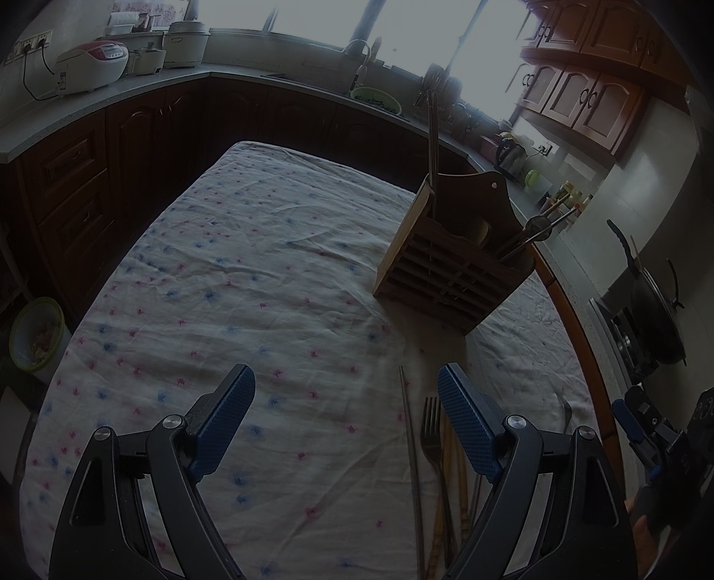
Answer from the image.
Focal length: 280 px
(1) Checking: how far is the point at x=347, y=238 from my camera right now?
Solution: Close to 38.2 cm.
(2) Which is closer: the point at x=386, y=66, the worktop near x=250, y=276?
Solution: The nearer one is the worktop near x=250, y=276.
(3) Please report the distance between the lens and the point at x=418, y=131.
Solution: 117.0 cm from the camera.
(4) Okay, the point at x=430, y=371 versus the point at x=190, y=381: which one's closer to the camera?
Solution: The closer one is the point at x=190, y=381.
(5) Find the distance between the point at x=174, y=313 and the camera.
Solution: It's 21.7 cm away.
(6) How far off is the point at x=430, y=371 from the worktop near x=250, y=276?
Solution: Roughly 21.6 cm in a straight line.
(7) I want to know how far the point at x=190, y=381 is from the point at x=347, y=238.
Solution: I'd say 27.6 cm.
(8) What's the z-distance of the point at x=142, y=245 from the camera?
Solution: I'd say 24.9 cm.
